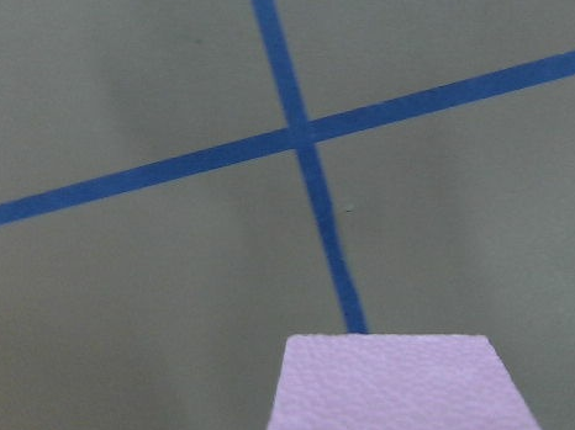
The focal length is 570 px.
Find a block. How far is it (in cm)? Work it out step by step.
Position in the image: (355, 392)
Edges: (277, 393), (518, 393)
Size in pixels = 518 - 277 = 241 px
Physical size ≈ 4.2 cm
Depth = focal length × physical size / size in pixels = 570 × 4.2 / 241 = 9.9 cm
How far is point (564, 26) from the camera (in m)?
0.24
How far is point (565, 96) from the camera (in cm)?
24.3
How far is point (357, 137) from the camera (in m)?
0.25
